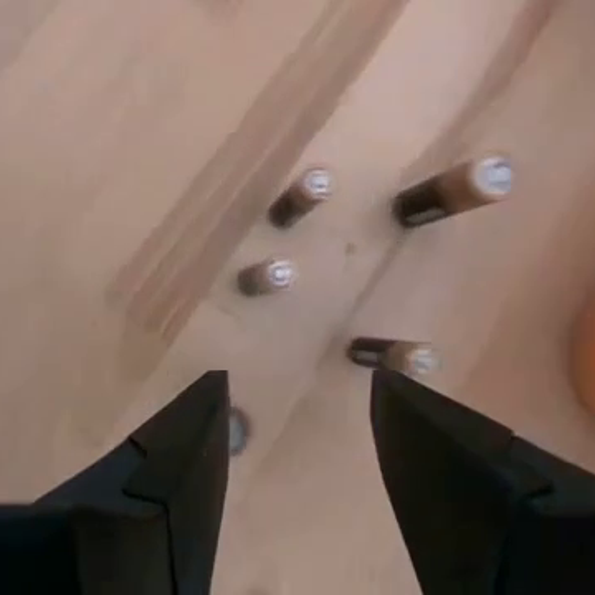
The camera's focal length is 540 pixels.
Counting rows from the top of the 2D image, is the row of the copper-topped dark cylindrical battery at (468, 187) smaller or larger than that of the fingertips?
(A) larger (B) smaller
B
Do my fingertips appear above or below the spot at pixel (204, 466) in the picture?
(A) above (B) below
A
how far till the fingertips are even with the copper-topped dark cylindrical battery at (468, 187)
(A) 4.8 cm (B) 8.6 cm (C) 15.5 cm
A
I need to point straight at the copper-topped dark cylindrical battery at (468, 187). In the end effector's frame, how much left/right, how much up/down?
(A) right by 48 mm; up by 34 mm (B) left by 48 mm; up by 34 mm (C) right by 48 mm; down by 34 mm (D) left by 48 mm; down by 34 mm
A
